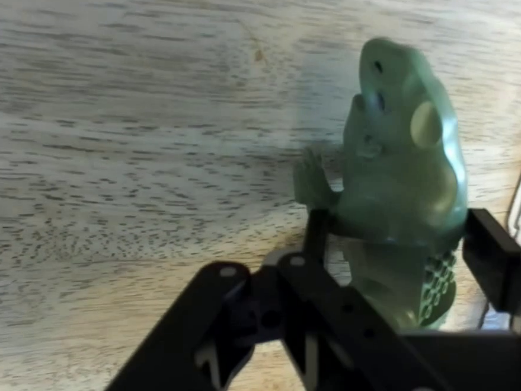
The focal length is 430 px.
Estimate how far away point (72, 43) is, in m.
0.15
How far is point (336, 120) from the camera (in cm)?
18.6
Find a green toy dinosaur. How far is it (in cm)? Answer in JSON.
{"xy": [402, 183], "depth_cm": 14.2}
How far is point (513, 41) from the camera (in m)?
0.19
